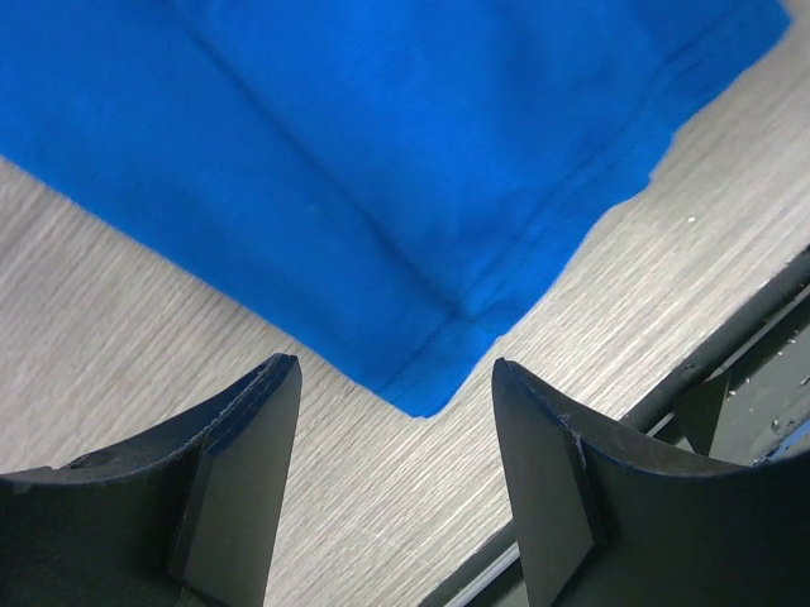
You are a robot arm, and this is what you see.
In a straight line, how far is the blue cloth at (384, 171) from the fingertips (millimetres)?

61 millimeters

